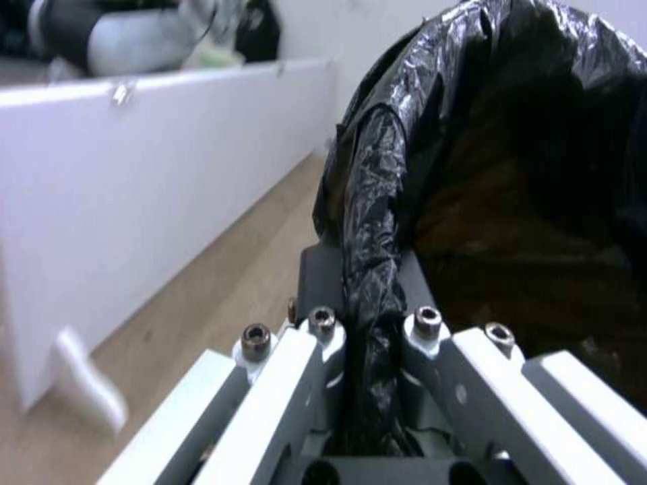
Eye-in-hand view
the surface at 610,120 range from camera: 0.17 meters
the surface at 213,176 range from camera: 0.95 meters
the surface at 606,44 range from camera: 0.16 meters
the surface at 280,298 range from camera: 1.00 meters
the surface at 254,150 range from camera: 1.17 meters
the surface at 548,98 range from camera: 0.17 meters
